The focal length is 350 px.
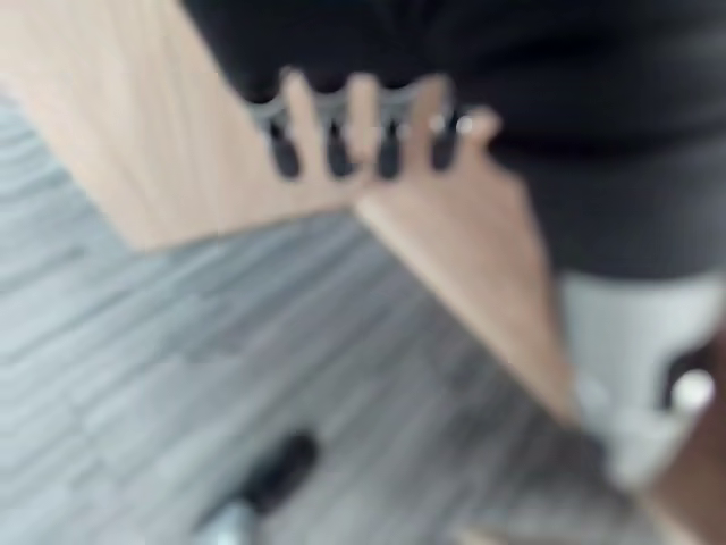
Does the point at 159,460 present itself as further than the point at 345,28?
Yes

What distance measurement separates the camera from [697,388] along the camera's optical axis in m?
0.17

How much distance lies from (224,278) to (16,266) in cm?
29.9

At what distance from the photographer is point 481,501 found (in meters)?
0.52

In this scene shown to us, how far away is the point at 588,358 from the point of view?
0.590 ft

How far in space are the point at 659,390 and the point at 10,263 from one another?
75.7 cm

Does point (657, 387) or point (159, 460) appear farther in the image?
point (159, 460)

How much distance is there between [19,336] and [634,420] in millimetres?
668

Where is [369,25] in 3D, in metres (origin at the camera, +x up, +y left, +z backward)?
(0.057, 0.000, -0.075)

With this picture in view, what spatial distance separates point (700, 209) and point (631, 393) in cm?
12.0

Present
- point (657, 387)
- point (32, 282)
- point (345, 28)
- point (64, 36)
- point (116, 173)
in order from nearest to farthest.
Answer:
point (345, 28) < point (657, 387) < point (64, 36) < point (116, 173) < point (32, 282)

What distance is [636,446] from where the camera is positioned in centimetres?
21.7

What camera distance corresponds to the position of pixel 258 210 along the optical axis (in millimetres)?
551

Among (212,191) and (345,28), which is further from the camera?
(212,191)

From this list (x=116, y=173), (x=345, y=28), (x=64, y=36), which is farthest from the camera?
(x=116, y=173)

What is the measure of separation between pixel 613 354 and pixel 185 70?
1.335 ft

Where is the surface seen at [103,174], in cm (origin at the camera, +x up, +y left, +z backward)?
(12.7, 28.3, -37.9)

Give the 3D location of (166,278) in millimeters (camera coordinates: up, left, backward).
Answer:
(21, 298, -521)

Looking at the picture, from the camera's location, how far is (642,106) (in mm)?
81

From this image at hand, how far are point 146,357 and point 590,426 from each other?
498 mm

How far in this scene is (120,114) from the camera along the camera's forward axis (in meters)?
0.34

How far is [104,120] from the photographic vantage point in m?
0.34

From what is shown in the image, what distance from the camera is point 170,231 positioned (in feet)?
1.64
